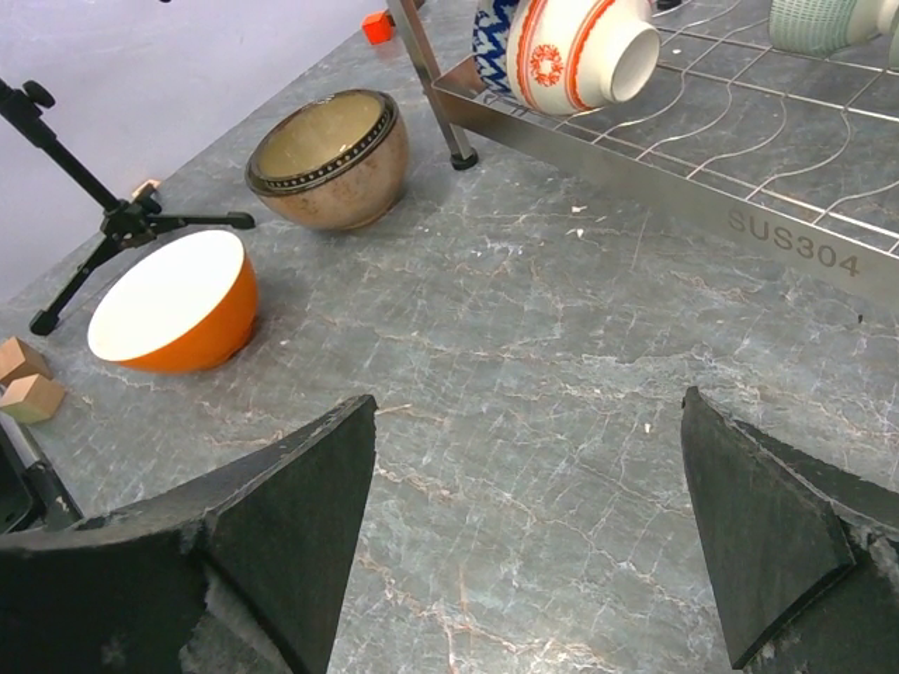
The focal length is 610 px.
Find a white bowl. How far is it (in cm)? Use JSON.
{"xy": [583, 45], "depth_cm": 35.9}
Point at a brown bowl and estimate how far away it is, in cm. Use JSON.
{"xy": [327, 164], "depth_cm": 42.7}
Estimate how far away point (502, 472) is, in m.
0.311
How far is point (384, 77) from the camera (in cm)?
66.2
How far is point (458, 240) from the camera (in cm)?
44.1
